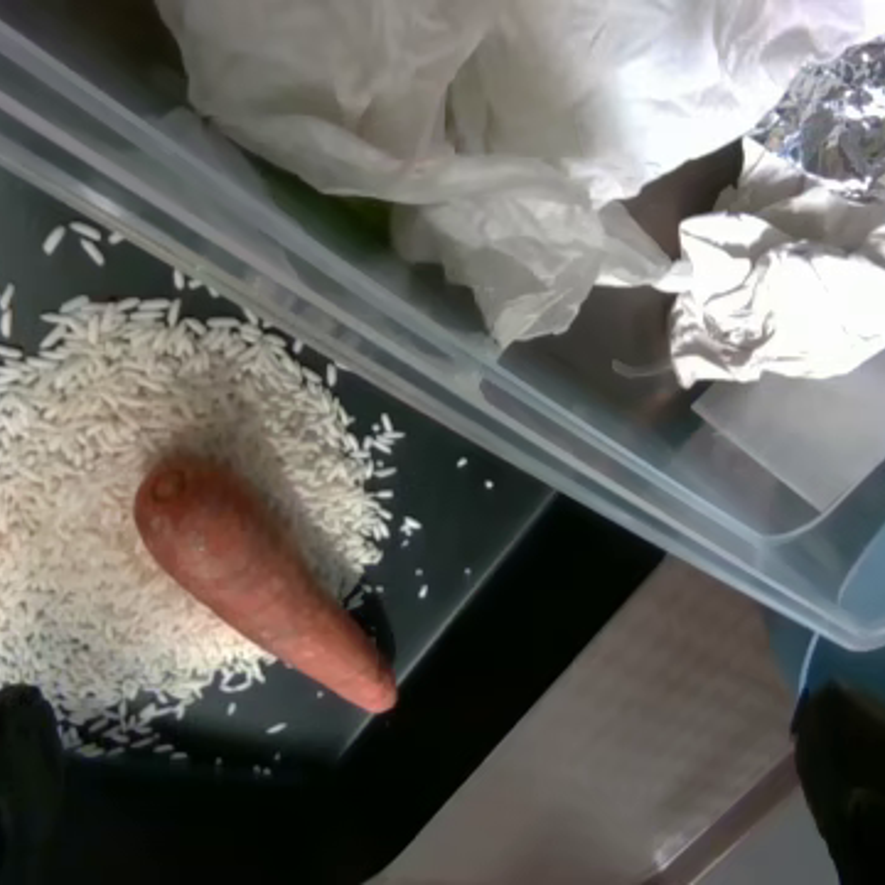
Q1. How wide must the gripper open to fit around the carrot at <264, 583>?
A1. My estimate is 25 mm.

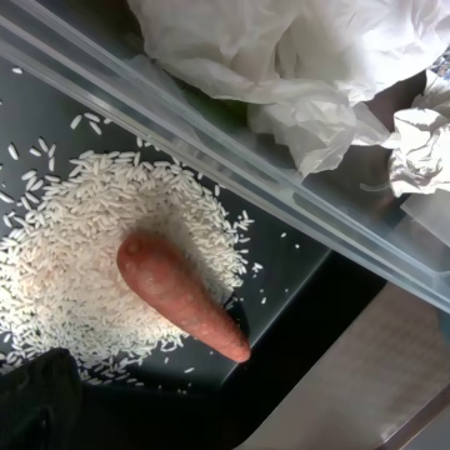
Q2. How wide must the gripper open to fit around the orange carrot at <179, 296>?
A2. My estimate is 24 mm.

